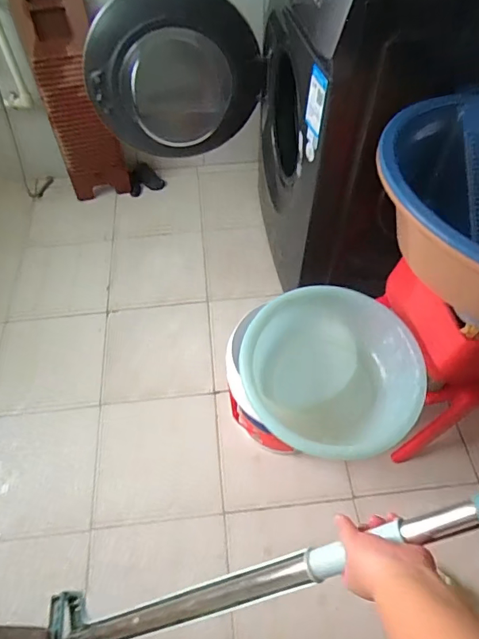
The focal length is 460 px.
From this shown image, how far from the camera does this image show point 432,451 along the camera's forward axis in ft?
3.676

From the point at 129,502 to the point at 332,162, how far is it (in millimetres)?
895

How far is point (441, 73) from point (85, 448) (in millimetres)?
1118

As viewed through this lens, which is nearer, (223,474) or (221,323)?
(223,474)

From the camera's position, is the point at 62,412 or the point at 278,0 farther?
the point at 62,412

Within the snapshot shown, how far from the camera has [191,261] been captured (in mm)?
1509

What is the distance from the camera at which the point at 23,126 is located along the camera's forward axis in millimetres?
1581

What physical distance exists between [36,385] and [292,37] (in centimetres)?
104.0

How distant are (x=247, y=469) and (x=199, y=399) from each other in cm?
22.5

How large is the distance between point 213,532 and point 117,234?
102.8cm

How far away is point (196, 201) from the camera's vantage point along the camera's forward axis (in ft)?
5.443

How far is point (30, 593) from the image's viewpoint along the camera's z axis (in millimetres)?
979

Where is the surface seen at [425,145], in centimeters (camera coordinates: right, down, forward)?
(33.1, -30.8, 80.5)

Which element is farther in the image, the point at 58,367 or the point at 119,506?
the point at 58,367

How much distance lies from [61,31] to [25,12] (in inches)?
3.97

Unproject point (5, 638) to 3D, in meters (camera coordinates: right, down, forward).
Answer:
(-0.391, 0.532, 0.774)

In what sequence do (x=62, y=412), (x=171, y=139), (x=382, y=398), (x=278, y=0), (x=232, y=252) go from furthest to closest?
(x=232, y=252) > (x=171, y=139) > (x=62, y=412) > (x=278, y=0) > (x=382, y=398)

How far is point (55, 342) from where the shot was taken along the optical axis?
4.271 ft

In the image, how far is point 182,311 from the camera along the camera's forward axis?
1393 millimetres

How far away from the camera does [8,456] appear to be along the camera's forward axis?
113.8cm

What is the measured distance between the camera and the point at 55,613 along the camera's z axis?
2.351 feet

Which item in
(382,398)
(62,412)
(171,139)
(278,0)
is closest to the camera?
(382,398)

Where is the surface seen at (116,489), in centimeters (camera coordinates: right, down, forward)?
(-29.4, 40.6, 110.1)
